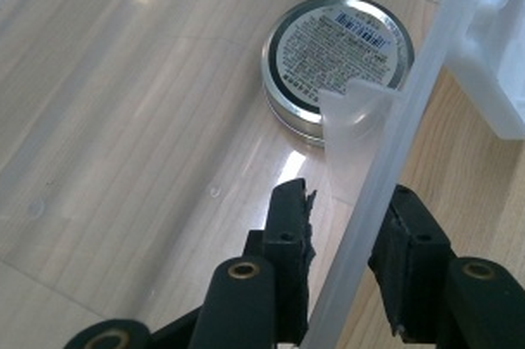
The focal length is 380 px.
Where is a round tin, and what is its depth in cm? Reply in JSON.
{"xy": [339, 38], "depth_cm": 16.7}
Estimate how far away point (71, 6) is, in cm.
22.0
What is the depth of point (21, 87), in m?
0.207
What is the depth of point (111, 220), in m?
0.180
